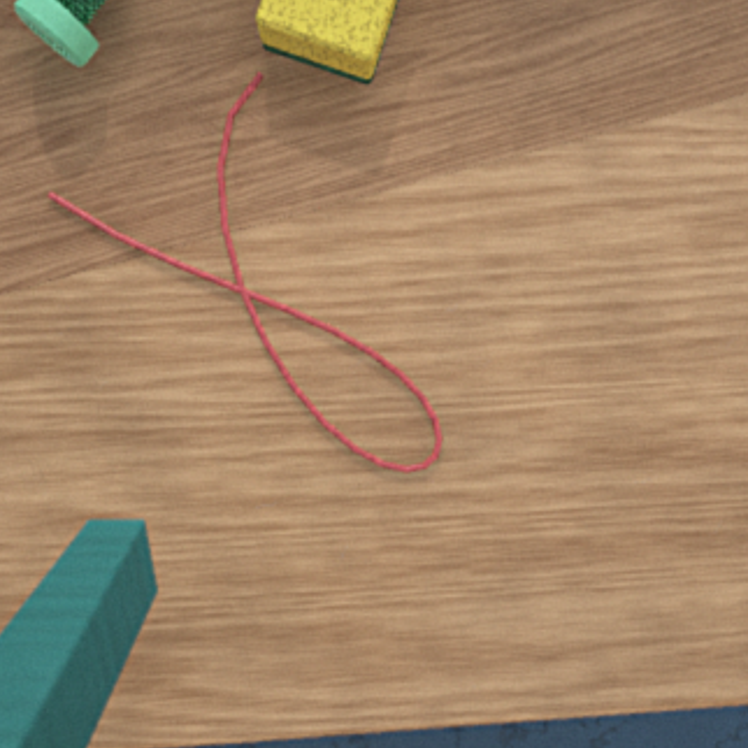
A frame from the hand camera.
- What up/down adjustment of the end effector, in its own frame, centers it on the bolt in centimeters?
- 10.2 cm up.
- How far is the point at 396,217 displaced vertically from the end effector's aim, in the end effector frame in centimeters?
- 0.3 cm up.
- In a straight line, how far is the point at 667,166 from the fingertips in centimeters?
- 34.6 cm.
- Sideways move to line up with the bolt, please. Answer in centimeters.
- 16.5 cm left.
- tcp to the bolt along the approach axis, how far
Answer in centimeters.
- 30.6 cm.
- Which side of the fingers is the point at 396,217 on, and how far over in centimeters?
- 0.6 cm left.
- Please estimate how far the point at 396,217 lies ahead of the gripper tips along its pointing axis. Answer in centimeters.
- 29.7 cm.
